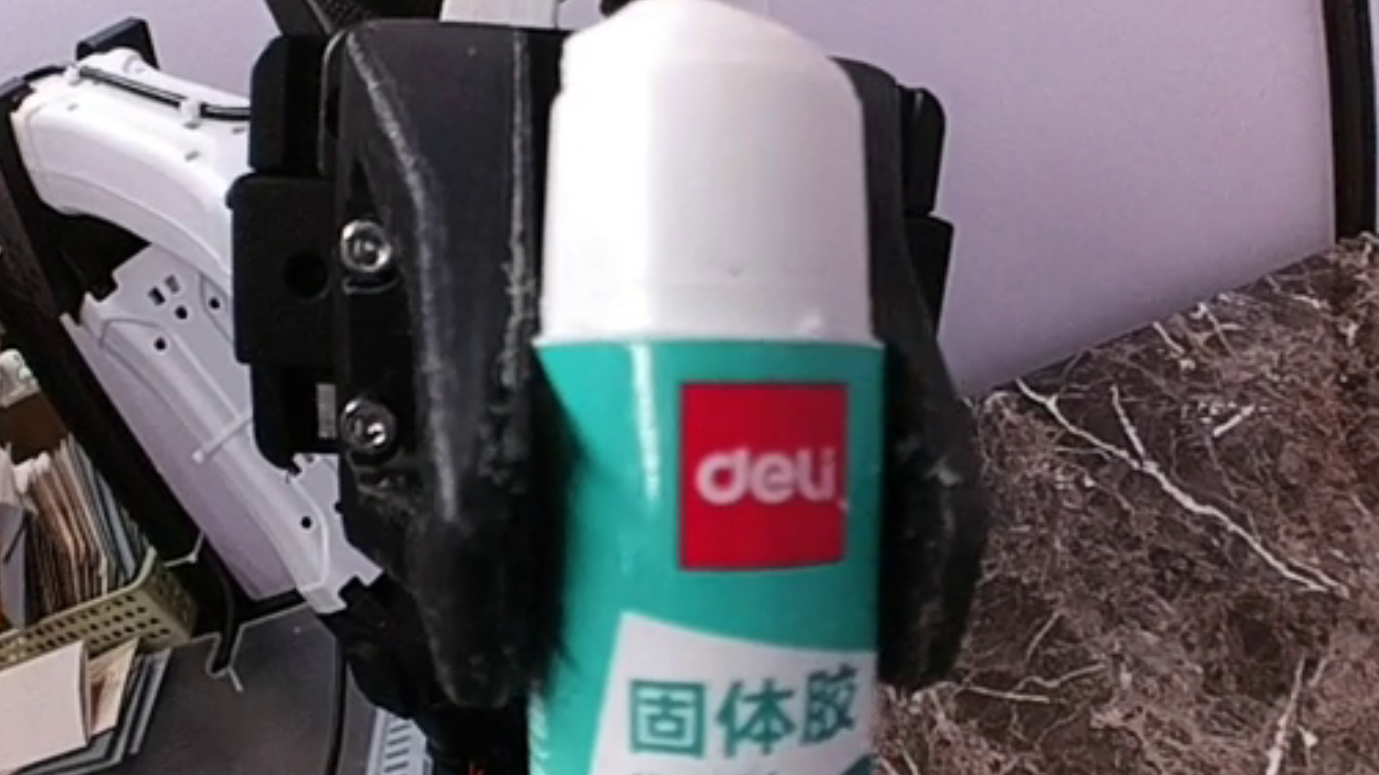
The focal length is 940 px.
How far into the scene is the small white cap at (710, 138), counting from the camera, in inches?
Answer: 2.0 inches.
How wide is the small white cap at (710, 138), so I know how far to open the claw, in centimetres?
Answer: It measures about 1.9 centimetres.
